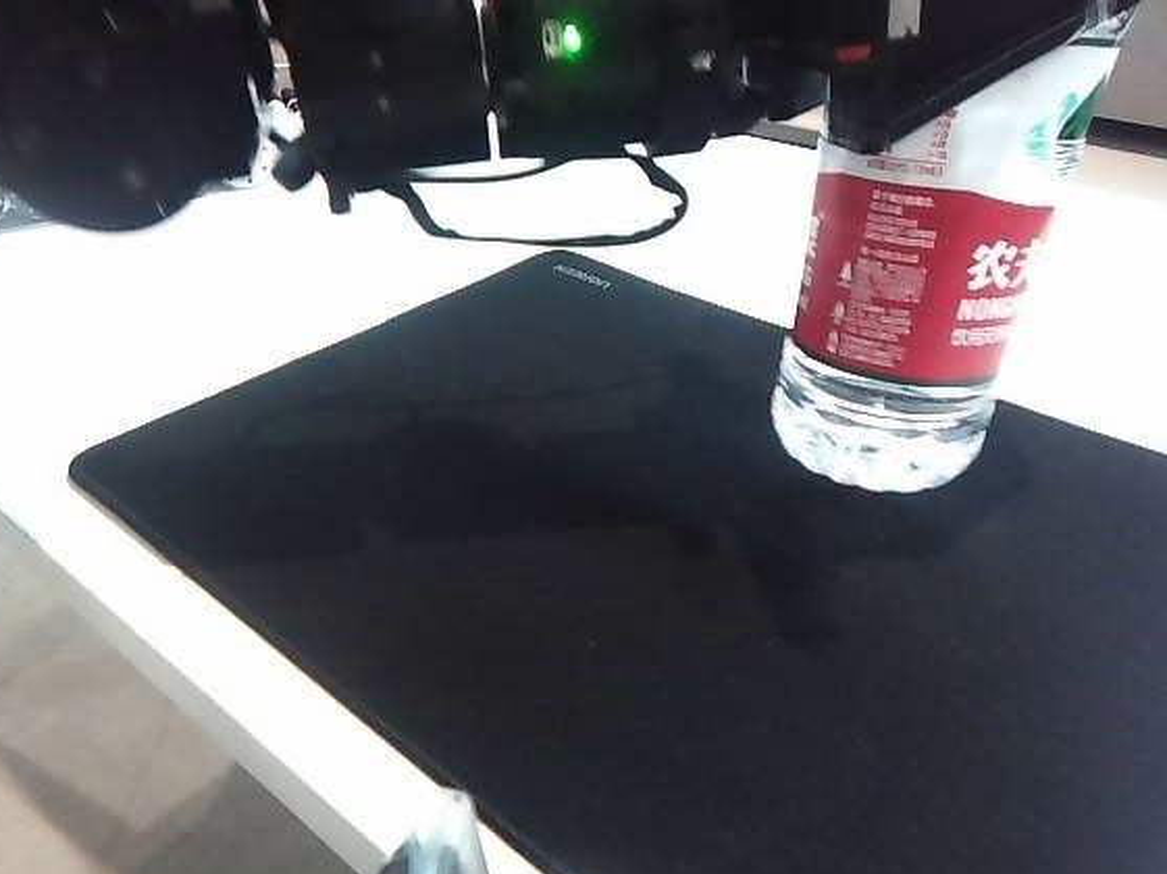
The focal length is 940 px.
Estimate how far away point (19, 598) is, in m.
1.364
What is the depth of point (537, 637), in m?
0.285
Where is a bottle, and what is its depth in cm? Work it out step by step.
Position in the image: (928, 227)
Opposite edges: (816, 191), (1033, 265)
Apparent size = √((1033 - 816)² + (265 - 191)²) = 229 px
Real size ≈ 6.0 cm
Distance = focal length × real size / apparent size = 940 × 6.0 / 229 = 24.6 cm
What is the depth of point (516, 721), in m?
0.259
